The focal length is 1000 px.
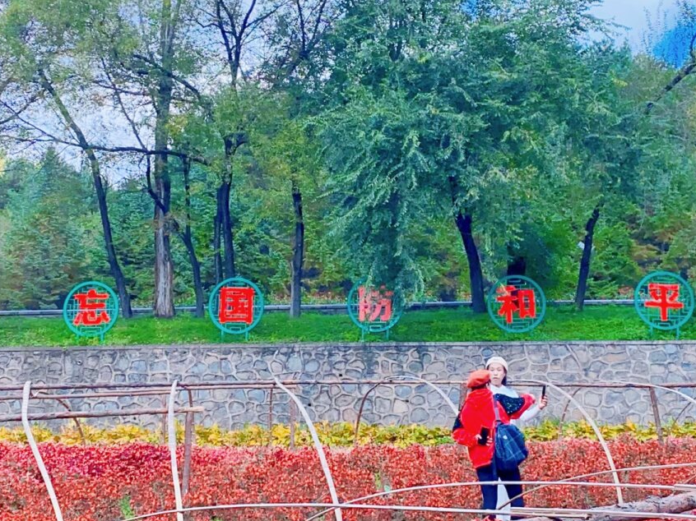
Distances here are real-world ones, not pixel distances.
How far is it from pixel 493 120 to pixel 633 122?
12.1 feet

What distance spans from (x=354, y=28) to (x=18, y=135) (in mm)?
7521

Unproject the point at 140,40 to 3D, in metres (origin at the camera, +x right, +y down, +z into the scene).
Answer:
(-4.04, -4.29, 19.23)

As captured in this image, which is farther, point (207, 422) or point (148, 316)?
point (148, 316)

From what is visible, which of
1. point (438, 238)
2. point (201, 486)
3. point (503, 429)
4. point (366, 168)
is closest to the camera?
point (503, 429)

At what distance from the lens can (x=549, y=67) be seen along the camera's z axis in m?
18.2

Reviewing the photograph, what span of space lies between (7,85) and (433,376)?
10357 mm

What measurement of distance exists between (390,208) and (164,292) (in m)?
6.15

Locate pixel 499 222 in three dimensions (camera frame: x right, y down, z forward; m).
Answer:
(2.63, -0.68, 17.52)

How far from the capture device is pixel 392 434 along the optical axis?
1558 centimetres

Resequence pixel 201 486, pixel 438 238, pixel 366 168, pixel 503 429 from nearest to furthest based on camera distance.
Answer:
pixel 503 429
pixel 201 486
pixel 366 168
pixel 438 238

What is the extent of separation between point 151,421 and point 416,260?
546 cm

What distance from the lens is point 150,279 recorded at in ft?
89.3

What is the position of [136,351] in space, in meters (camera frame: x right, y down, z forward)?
(-3.82, 1.62, 18.16)

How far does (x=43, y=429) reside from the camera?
16.0 m

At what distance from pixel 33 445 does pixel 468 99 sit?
37.5 feet

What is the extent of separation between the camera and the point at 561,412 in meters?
17.6

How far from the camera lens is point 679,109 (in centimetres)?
2154

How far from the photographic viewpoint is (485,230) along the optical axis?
17.6 meters

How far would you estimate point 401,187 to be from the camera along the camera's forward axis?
669 inches

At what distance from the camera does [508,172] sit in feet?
57.0

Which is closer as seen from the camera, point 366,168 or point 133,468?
point 133,468

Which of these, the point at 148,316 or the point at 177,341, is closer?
the point at 177,341
